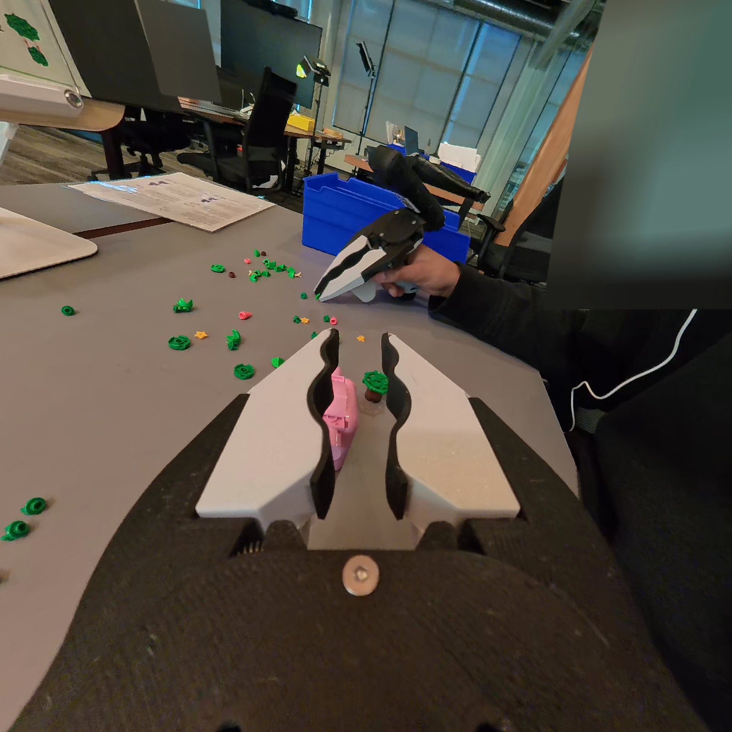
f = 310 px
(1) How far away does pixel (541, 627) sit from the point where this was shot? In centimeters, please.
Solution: Depth: 4.5 centimeters.
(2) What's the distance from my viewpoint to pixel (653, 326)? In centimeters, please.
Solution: It's roughly 30.4 centimeters from the lens.
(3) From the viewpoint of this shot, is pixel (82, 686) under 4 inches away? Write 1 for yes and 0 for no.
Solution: 1
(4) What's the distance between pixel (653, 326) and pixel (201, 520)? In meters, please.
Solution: Looks like 0.406 meters.
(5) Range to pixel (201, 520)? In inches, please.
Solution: About 2.4 inches.
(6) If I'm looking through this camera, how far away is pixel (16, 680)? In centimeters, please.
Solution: It's roughly 11.1 centimeters from the lens.
